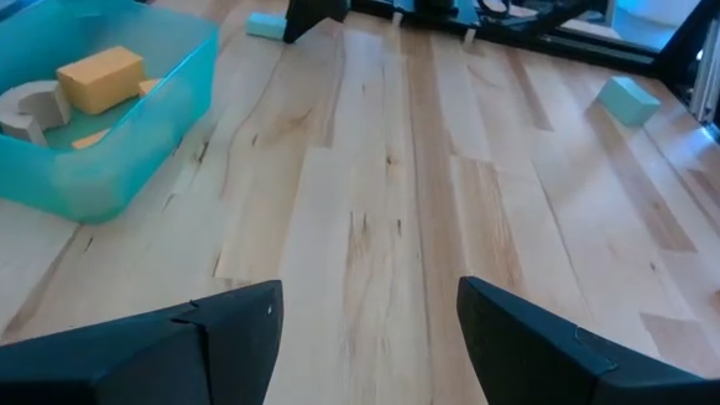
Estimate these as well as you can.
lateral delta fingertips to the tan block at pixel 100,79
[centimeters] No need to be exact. left: 20
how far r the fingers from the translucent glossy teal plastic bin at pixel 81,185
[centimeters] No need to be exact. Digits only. 20
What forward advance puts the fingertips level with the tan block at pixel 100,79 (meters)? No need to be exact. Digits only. 0.24
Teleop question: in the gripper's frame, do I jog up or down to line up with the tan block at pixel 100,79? up
